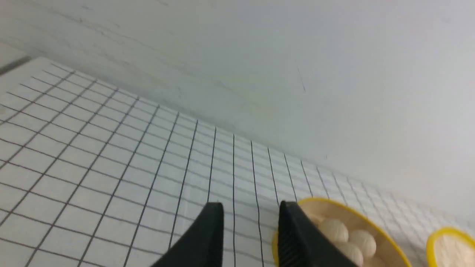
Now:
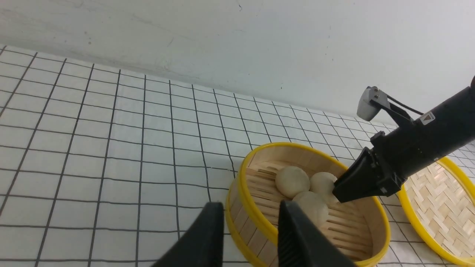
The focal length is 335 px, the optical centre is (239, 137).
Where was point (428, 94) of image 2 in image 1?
[464, 184]
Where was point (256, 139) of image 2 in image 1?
[300, 193]
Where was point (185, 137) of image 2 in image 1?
[243, 181]
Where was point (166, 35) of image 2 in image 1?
[238, 98]
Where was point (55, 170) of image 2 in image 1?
[148, 185]
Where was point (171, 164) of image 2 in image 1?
[231, 199]
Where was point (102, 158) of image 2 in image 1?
[180, 183]
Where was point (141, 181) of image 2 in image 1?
hidden
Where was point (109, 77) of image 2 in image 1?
[189, 124]
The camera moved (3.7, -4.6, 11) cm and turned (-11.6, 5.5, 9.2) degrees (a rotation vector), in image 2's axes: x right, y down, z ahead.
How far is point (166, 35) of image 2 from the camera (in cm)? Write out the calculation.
Match in image 1: (238, 98)
Lens distortion: small
With the camera's turn undone = (238, 98) rotated by (11.6, -5.5, -9.2) degrees = (193, 30)
Parallax in x = 193 − 166 = 27 px
Pixels from centre = 193 − 239 = -46 px
Depth = (focal length × move right − pixels from centre × move ahead) / parallax = (335 × 3.7 − (-46) × 11) / 27 = (1239.5 − (-506)) / 27 = 1745.5 / 27 = 64.6 cm
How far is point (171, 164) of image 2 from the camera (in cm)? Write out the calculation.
Match in image 1: (231, 199)
Lens distortion: small
With the camera's turn undone = (231, 199) rotated by (11.6, -5.5, -9.2) degrees = (204, 134)
Parallax in x = 204 − 171 = 33 px
Pixels from centre = 204 − 239 = -35 px
Depth = (focal length × move right − pixels from centre × move ahead) / parallax = (335 × 3.7 − (-35) × 11) / 33 = (1239.5 − (-385)) / 33 = 1624.5 / 33 = 49.2 cm
